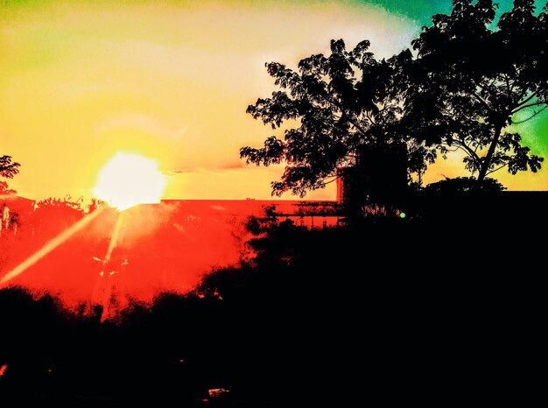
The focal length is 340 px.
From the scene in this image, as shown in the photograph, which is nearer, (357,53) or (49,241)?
(49,241)

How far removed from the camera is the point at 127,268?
6777 millimetres

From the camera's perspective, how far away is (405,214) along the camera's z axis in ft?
31.6

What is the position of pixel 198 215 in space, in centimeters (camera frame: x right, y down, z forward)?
(-188, 29, 849)

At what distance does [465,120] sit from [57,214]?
17030mm

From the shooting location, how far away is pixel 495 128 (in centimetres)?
1588

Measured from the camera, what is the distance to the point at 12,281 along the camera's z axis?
6016mm

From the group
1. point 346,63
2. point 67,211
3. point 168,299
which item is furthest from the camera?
point 346,63

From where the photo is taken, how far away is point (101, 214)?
8.18 meters

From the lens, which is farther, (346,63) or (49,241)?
(346,63)

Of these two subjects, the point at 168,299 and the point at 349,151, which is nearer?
the point at 168,299

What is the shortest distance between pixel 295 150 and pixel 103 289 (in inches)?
497

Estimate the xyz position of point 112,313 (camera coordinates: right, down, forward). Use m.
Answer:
(-2.79, 1.88, 5.91)

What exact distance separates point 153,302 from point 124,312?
0.49m

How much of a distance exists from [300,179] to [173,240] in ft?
36.6

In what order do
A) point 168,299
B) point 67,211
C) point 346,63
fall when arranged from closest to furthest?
point 168,299, point 67,211, point 346,63

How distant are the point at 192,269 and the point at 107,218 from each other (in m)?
2.82

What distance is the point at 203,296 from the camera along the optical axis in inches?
251

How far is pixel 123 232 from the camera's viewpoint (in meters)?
8.05

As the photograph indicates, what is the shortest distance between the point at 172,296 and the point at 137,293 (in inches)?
27.4

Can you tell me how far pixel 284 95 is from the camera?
1738 centimetres

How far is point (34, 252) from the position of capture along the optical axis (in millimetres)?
6723

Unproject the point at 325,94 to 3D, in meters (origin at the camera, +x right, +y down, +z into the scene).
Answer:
(2.58, -5.54, 17.23)
